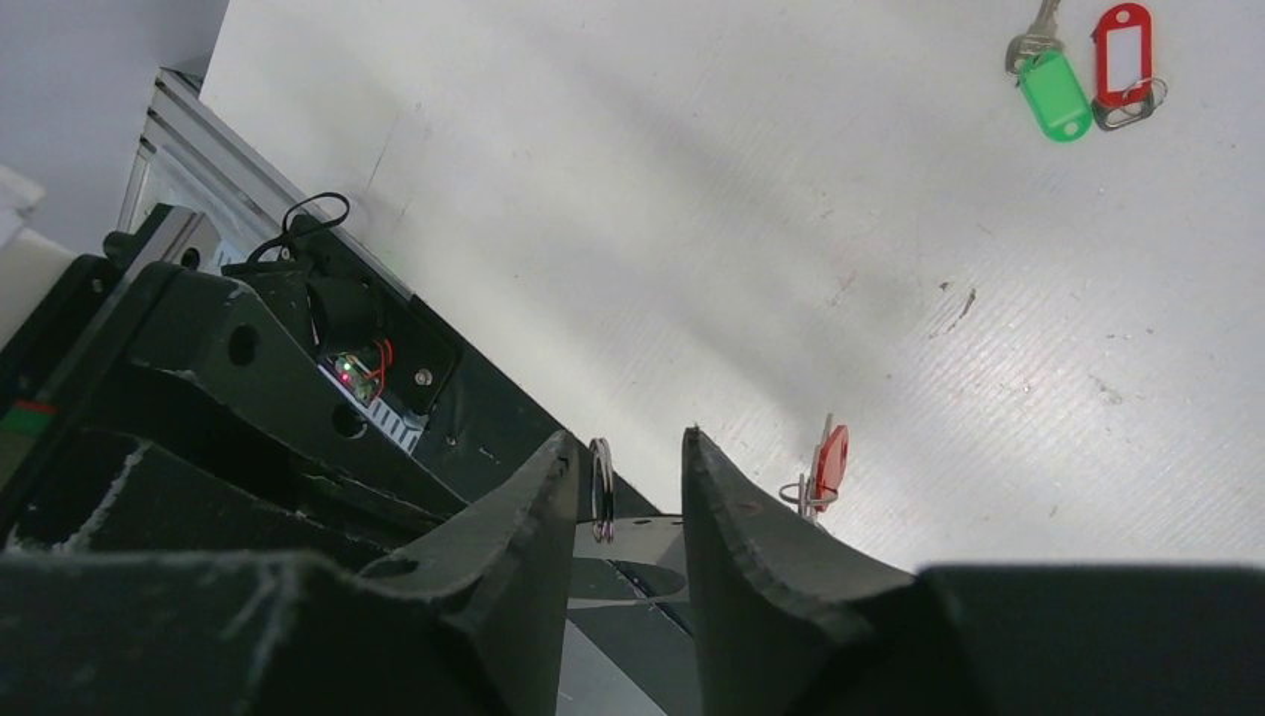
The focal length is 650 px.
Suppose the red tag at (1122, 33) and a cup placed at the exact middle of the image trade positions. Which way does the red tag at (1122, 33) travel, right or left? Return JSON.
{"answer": "left"}

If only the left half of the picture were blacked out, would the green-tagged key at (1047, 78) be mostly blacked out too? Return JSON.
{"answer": "no"}

